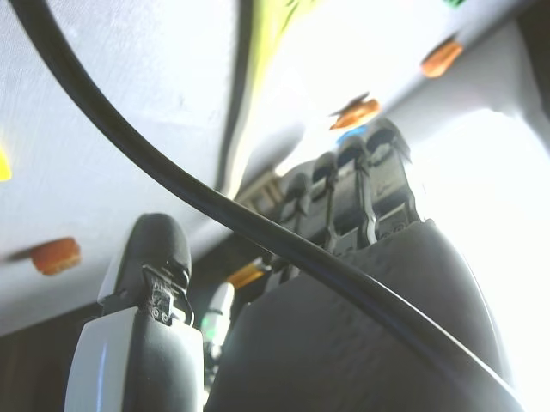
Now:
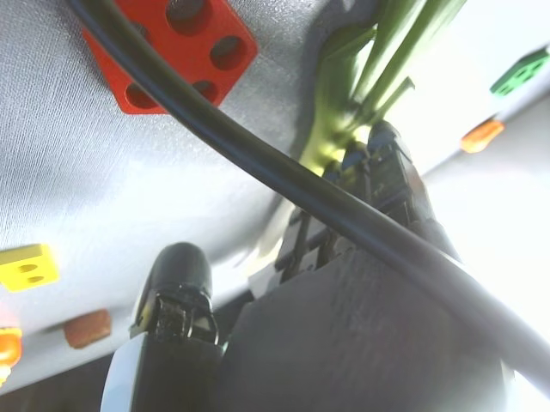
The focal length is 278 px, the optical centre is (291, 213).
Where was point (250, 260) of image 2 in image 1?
hidden
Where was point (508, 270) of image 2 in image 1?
[465, 196]
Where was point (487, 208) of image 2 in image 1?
[448, 137]
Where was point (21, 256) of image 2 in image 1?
out of view
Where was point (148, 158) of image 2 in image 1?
[80, 20]
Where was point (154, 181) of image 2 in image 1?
[92, 55]
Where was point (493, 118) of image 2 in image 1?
[451, 39]
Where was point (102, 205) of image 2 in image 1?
[41, 82]
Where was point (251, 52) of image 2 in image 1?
out of view
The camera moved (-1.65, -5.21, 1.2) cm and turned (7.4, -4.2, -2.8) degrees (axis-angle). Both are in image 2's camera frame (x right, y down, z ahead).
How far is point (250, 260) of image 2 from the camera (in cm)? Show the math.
Same point in image 1: hidden, so can't triangulate
Depth by eye ~ 44.9 cm
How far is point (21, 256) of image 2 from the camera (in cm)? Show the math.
Same point in image 1: out of view, so can't triangulate
Depth by eye ~ 14.3 cm
